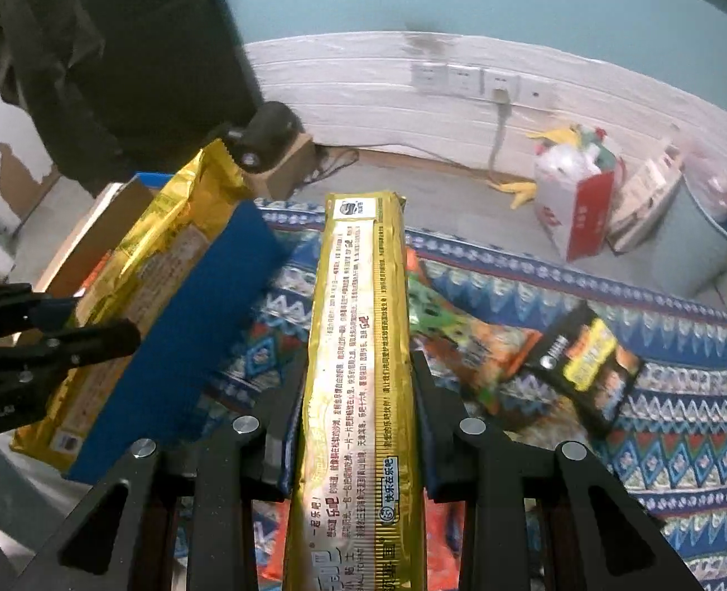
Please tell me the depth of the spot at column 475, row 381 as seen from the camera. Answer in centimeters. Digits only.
25.4
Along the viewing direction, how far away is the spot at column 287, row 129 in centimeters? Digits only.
92.5
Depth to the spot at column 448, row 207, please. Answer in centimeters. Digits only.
86.8
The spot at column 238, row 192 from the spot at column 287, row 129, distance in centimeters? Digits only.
86.6
